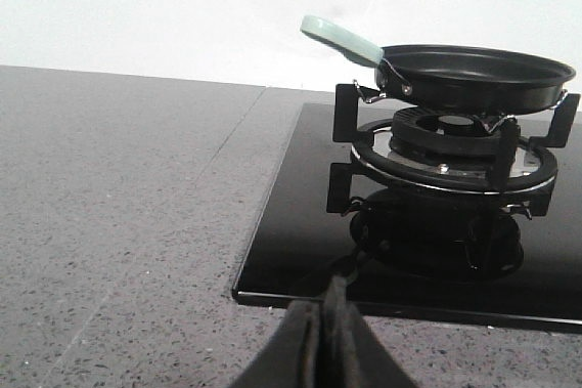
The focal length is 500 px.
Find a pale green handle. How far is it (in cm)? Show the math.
Pixel: (362, 51)
Opposite edges: (301, 21), (380, 61)
Span in pixels = sqrt((380 - 301)^2 + (61 - 21)^2) = 89 px
Actual span ≈ 6.3 cm
Distance = focal length * actual span / span in pixels = 500 * 6.3 / 89 = 35.4 cm
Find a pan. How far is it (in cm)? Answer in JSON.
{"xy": [453, 79], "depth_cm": 34.9}
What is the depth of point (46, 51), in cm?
69.7
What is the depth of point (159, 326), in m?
0.23
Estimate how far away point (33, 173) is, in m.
0.38
